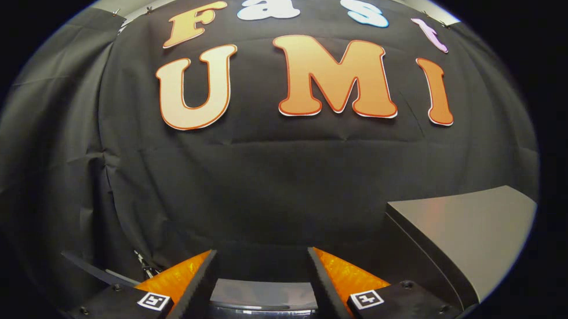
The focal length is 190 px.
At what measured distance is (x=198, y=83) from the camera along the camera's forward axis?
1.720ft

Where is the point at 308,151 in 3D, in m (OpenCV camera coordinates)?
(0.068, -0.025, 0.524)

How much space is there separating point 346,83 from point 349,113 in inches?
4.16

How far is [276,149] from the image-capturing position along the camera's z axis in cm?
53.0

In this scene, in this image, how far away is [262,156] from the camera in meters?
0.54

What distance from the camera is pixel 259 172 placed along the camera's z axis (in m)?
0.54

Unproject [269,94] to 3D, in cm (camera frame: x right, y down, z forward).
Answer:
(-3.6, -21.3, 51.2)

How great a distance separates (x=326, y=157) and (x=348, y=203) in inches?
6.77

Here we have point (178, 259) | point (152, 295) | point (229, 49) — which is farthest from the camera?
point (178, 259)

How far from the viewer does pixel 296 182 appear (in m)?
0.54

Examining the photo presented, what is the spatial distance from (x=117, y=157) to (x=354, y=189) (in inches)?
32.78

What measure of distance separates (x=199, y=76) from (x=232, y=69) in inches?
4.45

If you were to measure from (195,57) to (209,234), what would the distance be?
729mm

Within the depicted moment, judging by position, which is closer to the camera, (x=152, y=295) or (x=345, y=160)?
(x=152, y=295)

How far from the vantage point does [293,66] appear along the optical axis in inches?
19.40

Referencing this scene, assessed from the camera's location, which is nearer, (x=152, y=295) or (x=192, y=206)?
(x=152, y=295)

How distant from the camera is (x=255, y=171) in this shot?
1.782 ft

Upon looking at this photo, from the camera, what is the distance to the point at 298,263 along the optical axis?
569mm

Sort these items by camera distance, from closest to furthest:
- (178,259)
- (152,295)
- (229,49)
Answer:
(152,295), (229,49), (178,259)

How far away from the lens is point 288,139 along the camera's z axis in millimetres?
524

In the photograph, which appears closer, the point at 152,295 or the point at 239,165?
the point at 152,295

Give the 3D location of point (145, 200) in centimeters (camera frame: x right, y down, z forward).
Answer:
(-54.4, 17.1, 59.1)

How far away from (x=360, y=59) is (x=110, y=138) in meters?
0.91
